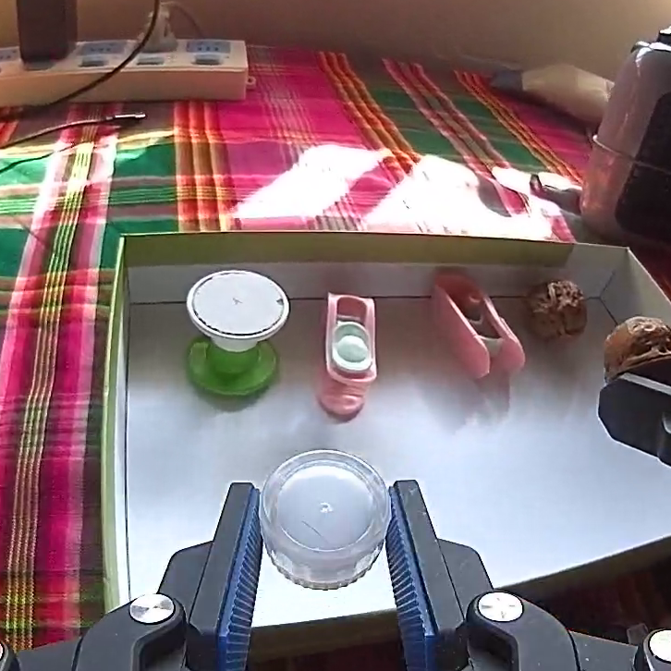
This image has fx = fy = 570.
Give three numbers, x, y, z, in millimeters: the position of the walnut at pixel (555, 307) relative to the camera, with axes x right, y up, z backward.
(100, 20, -229)
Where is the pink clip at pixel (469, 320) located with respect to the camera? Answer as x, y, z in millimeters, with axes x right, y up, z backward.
(62, 14, -232)
